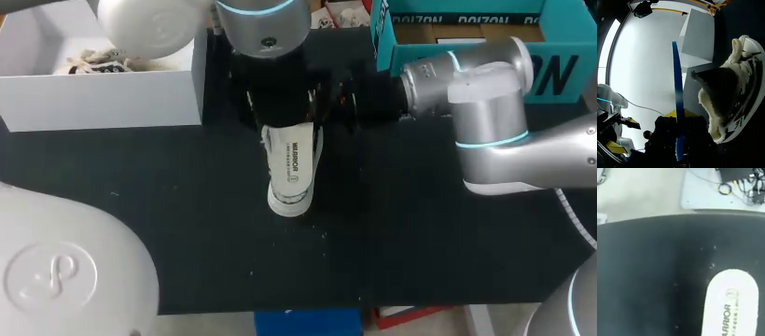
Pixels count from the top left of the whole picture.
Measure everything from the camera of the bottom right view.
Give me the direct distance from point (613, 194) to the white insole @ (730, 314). 158.1 cm
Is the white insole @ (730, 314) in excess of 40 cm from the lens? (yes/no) no
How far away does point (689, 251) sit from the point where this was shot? 34.7 cm
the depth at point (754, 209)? 91.0 cm
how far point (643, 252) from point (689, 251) 11.7 cm
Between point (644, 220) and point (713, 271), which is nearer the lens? point (713, 271)
